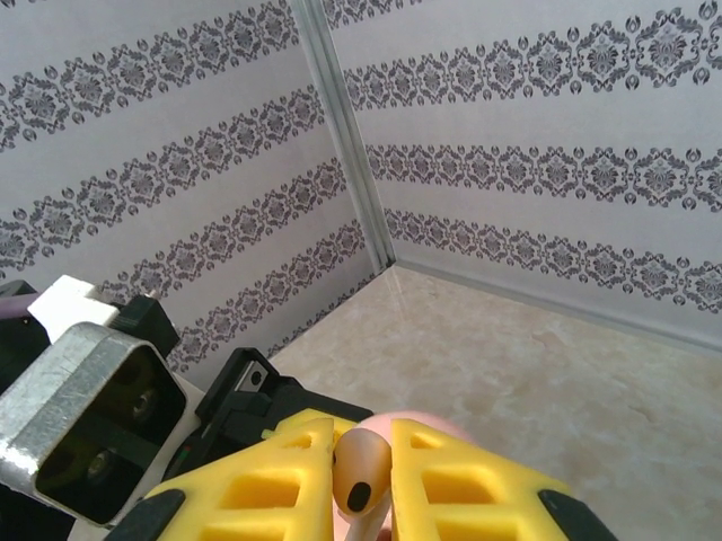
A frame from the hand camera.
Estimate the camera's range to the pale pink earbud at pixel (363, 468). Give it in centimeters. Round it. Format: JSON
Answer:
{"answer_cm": 9}
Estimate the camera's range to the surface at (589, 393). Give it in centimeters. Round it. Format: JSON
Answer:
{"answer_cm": 52}
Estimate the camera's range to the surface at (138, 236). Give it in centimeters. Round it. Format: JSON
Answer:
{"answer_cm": 65}
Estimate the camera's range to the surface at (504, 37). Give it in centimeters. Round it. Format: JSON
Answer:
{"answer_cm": 53}
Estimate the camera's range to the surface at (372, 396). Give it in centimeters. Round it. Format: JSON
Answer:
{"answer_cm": 63}
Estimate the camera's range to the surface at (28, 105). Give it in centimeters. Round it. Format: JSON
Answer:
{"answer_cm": 54}
